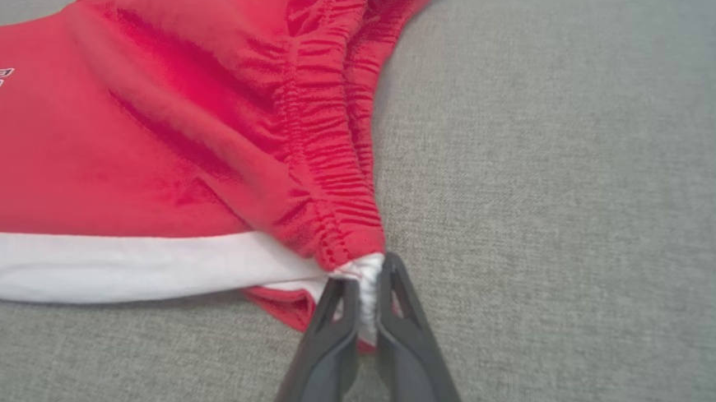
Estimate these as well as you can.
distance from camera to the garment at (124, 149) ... 6 inches
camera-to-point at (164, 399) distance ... 4 inches
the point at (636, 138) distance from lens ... 5 inches
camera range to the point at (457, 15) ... 7 inches
